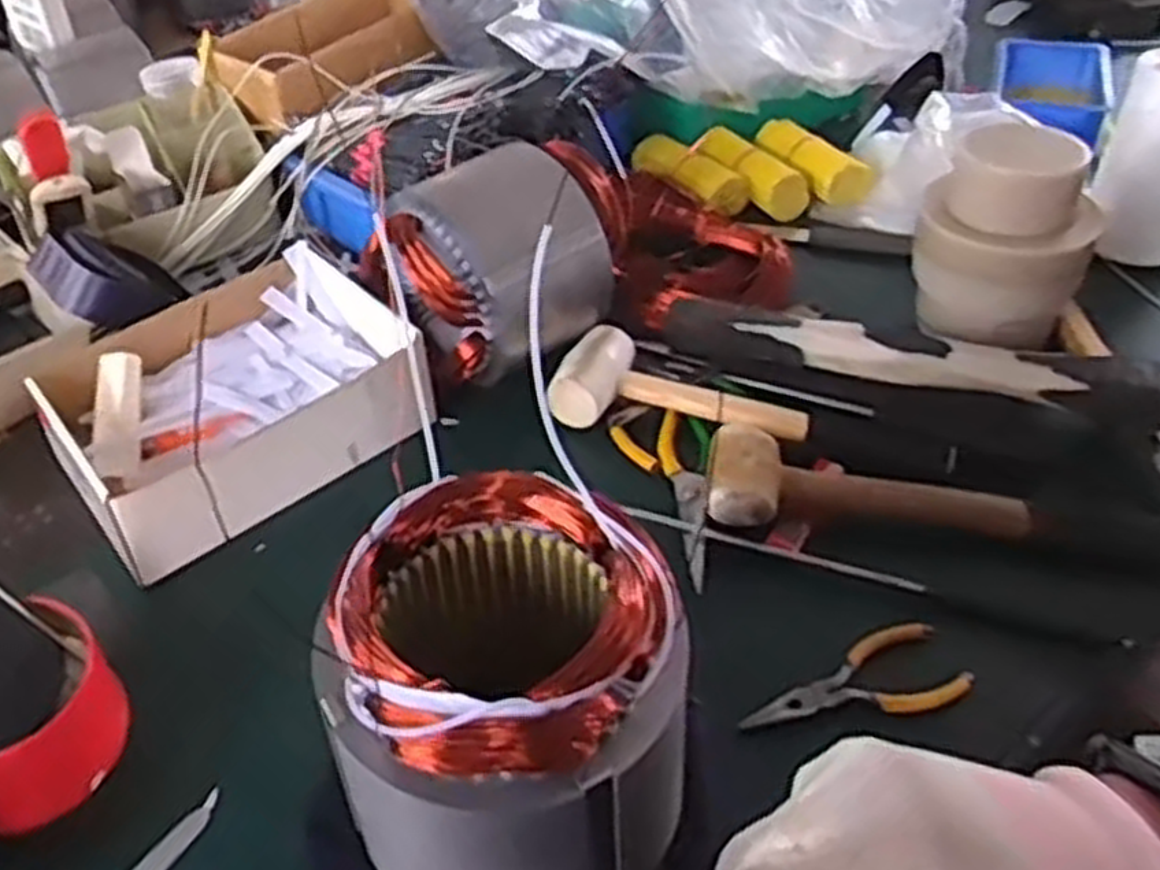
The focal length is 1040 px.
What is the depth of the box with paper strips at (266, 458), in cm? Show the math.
Edges: (77, 495), (394, 314)
Actual span across the line of sight ≈ 26.5 cm
Apparent span = sqrt((394 - 77)^2 + (495 - 314)^2) = 365 px
Distance from the camera = focal length * actual span / apparent span = 1040 * 26.5 / 365 = 75.5 cm
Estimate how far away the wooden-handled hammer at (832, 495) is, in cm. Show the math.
Edges: (707, 491), (1029, 506)
Actual span across the line of sight ≈ 19.5 cm
Apparent span = sqrt((1029 - 707)^2 + (506 - 491)^2) = 322 px
Distance from the camera = focal length * actual span / apparent span = 1040 * 19.5 / 322 = 63.0 cm
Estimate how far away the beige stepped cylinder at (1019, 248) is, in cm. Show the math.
Edges: (1012, 121), (1012, 349)
Actual span across the line of sight ≈ 15.8 cm
Apparent span = 349 - 121 = 228 px
Distance from the camera = focal length * actual span / apparent span = 1040 * 15.8 / 228 = 72.1 cm
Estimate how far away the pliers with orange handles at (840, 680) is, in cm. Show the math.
Edges: (751, 713), (971, 691)
Actual span across the line of sight ≈ 11.8 cm
Apparent span = sqrt((971 - 751)^2 + (713 - 691)^2) = 221 px
Distance from the camera = focal length * actual span / apparent span = 1040 * 11.8 / 221 = 55.5 cm
